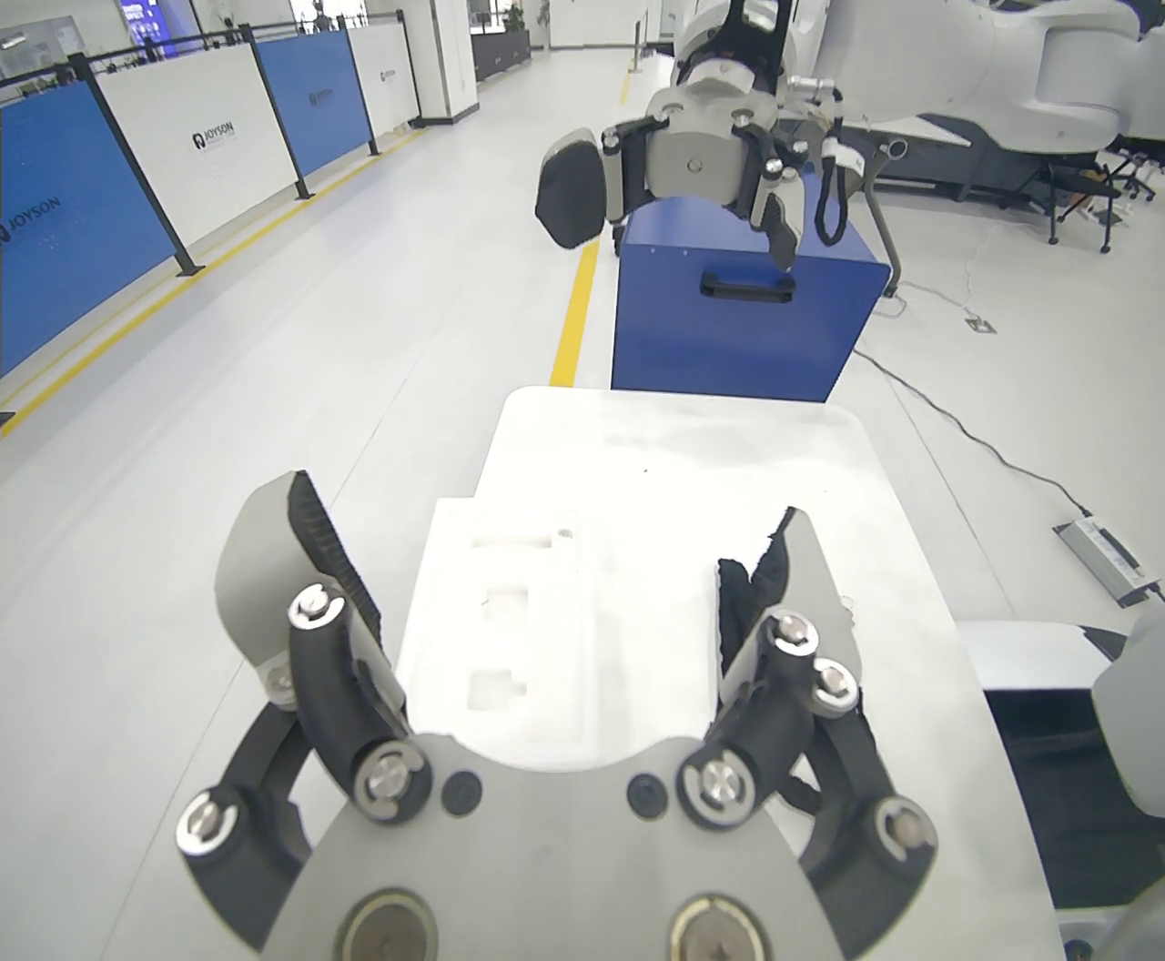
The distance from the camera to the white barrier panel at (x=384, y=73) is 427.2 cm.
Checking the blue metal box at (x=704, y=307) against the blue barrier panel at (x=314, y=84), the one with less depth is the blue metal box.
